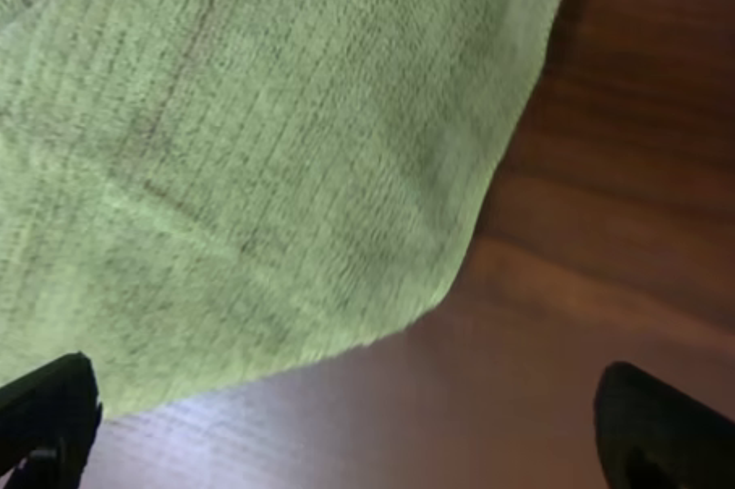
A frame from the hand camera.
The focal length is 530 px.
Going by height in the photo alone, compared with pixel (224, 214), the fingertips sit lower.
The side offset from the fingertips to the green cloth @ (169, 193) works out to 6.8 cm left.
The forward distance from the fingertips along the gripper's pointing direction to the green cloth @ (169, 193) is 11.7 cm.
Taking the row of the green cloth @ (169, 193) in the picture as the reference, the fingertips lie below it.
